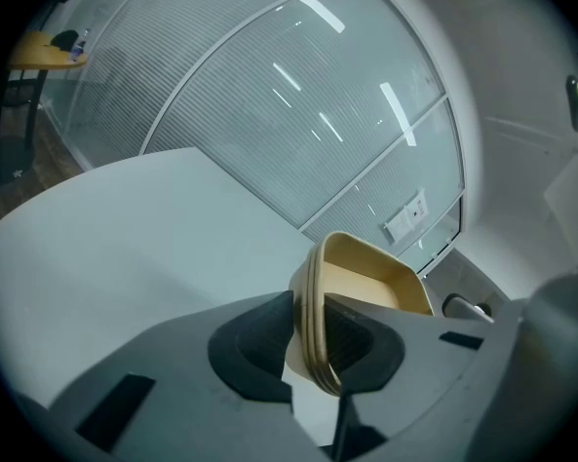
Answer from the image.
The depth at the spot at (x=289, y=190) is 0.853 m.
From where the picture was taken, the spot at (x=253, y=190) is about 0.826 m away.
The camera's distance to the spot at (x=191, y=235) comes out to 0.331 m.
